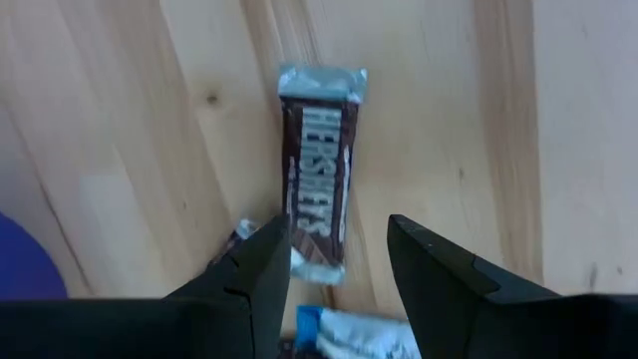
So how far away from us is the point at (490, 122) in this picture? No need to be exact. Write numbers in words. twelve centimetres
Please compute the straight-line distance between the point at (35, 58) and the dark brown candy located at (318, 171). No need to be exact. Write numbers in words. thirteen centimetres
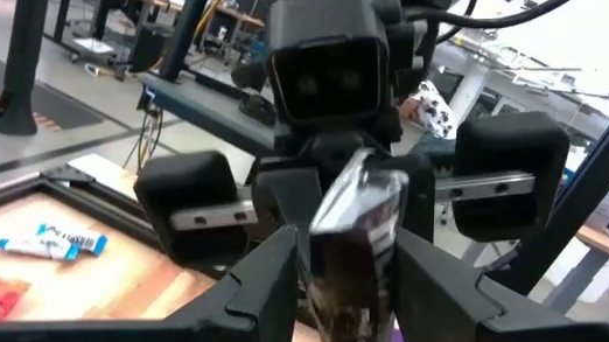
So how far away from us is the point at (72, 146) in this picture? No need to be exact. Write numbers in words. two hundred forty-five centimetres
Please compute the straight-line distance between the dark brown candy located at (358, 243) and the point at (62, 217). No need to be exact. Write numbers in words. sixty-four centimetres
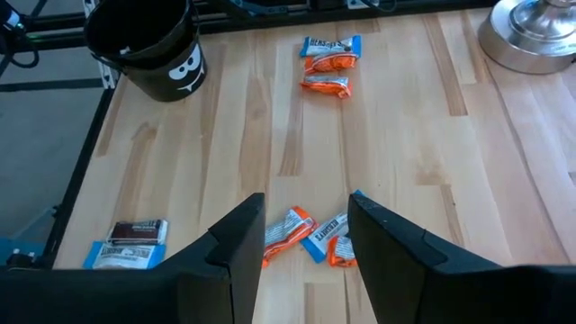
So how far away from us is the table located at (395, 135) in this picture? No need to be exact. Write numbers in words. thirty-eight centimetres
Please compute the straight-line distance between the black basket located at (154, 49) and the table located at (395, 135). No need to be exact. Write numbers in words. thirty-three centimetres
